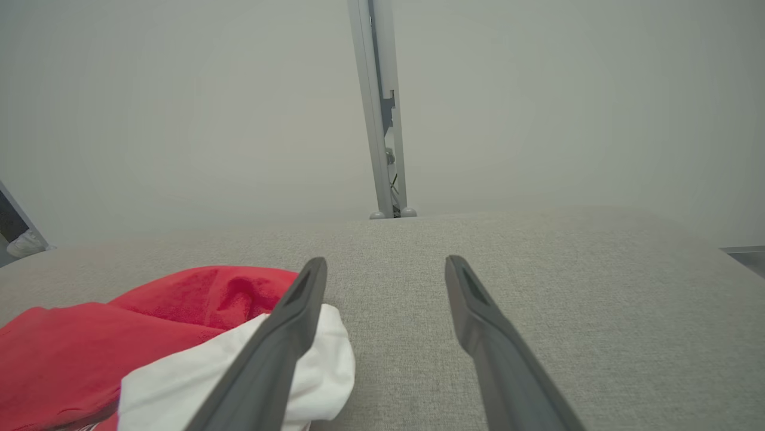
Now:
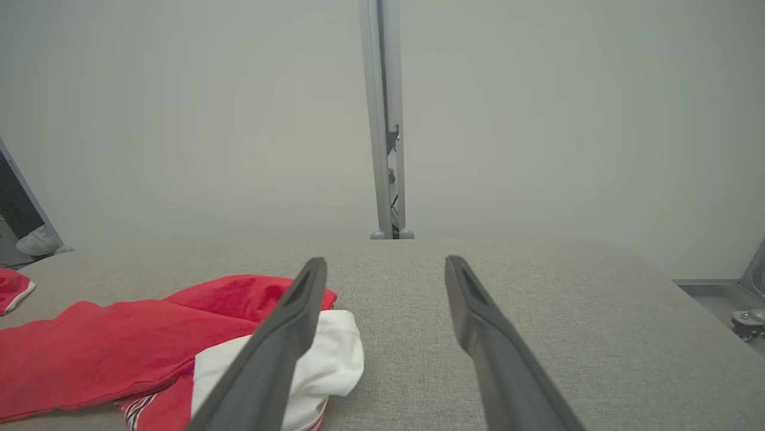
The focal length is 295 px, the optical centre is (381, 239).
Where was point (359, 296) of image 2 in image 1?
[354, 284]
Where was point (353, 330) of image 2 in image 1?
[338, 329]
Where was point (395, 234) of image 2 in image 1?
[397, 215]
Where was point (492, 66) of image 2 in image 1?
[497, 14]
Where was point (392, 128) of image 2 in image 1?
[387, 94]
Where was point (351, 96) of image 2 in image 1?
[338, 60]
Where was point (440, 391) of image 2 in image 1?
[460, 404]
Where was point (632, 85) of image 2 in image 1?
[656, 29]
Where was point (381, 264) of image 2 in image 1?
[380, 245]
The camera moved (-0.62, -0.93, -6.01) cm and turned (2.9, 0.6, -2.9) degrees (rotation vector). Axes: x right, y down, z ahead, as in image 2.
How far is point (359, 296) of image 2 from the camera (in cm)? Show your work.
Match in image 1: (354, 284)
Lens distortion: small
Without the rotation = (354, 284) rotated by (-2.9, -0.6, 2.9) degrees = (348, 298)
Disparity in x = 348 - 359 = -11 px
Pixels from centre = 348 - 381 = -33 px
Depth = (focal length * move right - pixels from centre * move ahead) / disparity = (295 * (-0.62) - (-33) * (-6.01)) / (-11) = (-182.9 - 198.33) / (-11) = -381.23 / (-11) = 34.7 cm
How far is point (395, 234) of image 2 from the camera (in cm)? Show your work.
Match in image 1: (397, 215)
Lens distortion: small
Without the rotation = (397, 215) rotated by (-2.9, -0.6, 2.9) degrees = (395, 231)
Disparity in y = 231 - 234 = -3 px, too small to triangulate
Estimated depth ≈ 80.8 cm
